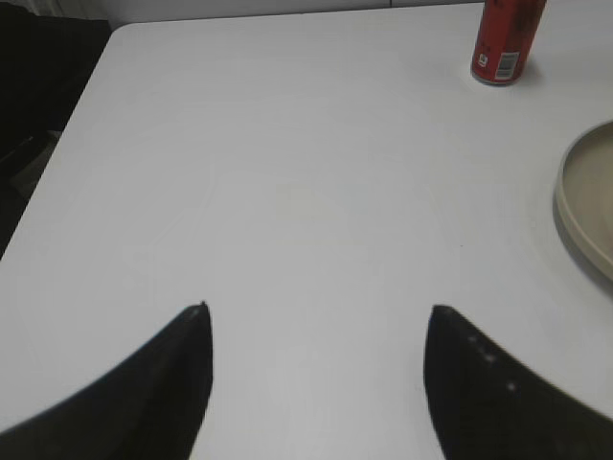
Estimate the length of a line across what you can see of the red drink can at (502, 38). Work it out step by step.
True size ~ 5.5 cm
Edge pixels: (478, 33), (530, 45)
Size in pixels = sqrt((530 - 478)**2 + (45 - 33)**2) = 53 px
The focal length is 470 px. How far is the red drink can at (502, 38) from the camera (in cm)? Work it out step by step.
Depth = focal length * true size / size in pixels = 470 * 5.5 / 53 = 48.8 cm
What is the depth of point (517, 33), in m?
0.49
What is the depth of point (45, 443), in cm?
6.3
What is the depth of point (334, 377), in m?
0.33
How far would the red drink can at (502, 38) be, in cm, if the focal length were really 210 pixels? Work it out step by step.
Depth = focal length * true size / size in pixels = 210 * 5.5 / 53 = 21.8 cm
